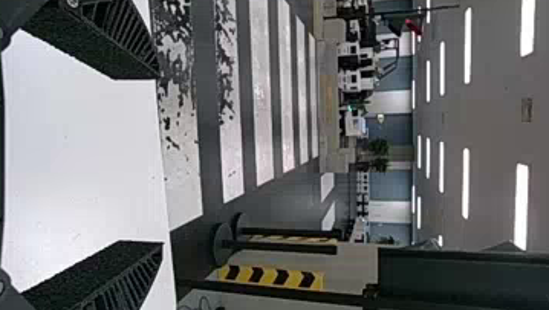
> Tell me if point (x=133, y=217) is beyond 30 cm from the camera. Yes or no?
Yes.
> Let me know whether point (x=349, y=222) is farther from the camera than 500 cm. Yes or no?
Yes.
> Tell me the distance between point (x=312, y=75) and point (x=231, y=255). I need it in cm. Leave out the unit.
414
